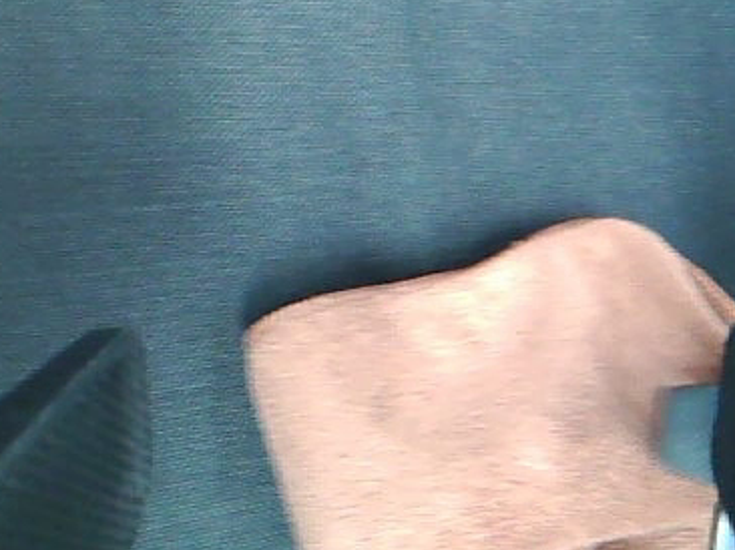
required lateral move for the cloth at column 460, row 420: Right.
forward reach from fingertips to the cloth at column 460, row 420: 0.168 m.
